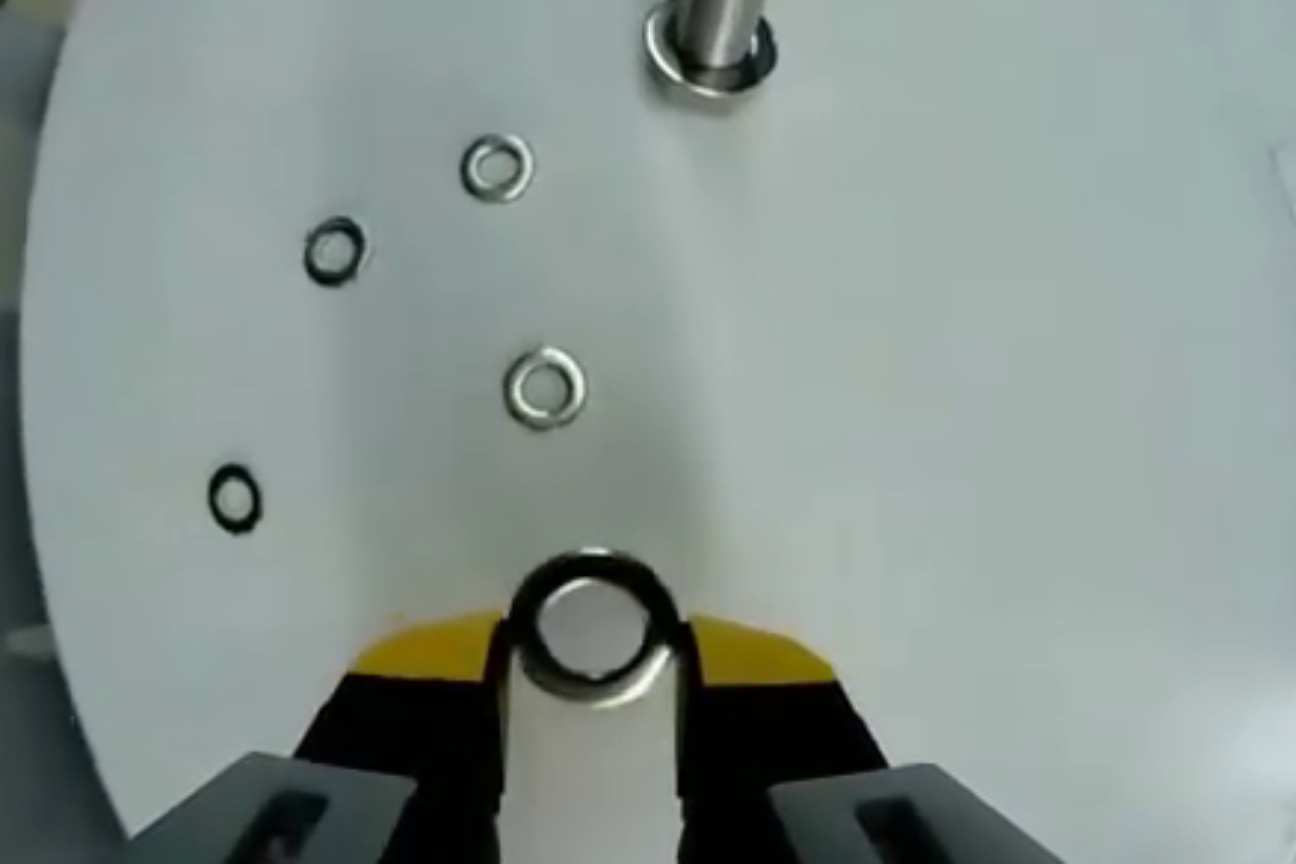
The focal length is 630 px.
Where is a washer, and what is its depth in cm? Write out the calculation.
Location: (542, 418)
Opposite edges: (517, 361), (573, 418)
Size in pixels = √((573 - 517)² + (418 - 361)²) = 80 px
Actual size ≈ 1.9 cm
Depth = focal length × actual size / size in pixels = 630 × 1.9 / 80 = 15.0 cm
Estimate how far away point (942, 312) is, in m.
0.15
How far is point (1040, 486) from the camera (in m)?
0.14
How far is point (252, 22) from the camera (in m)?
0.18
